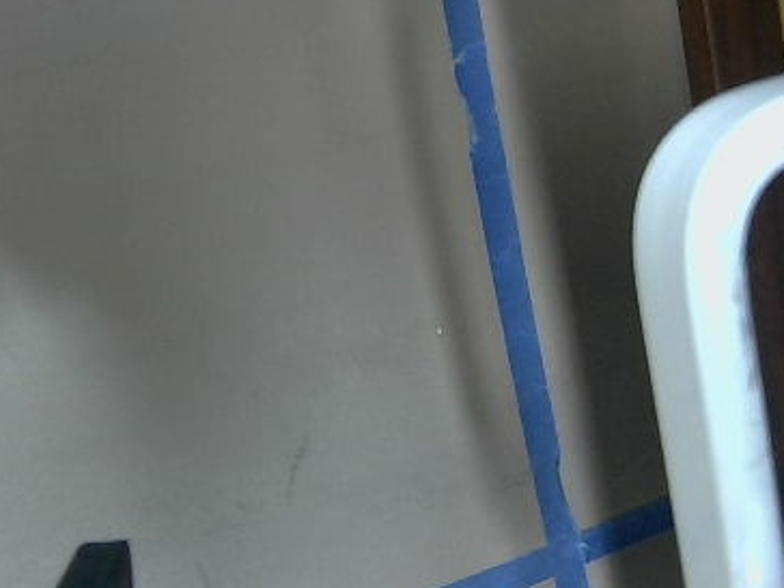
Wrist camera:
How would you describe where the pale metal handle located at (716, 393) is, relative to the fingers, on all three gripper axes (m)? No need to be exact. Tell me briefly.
Looks like 0.04 m right, 0.03 m up and 0.01 m back.

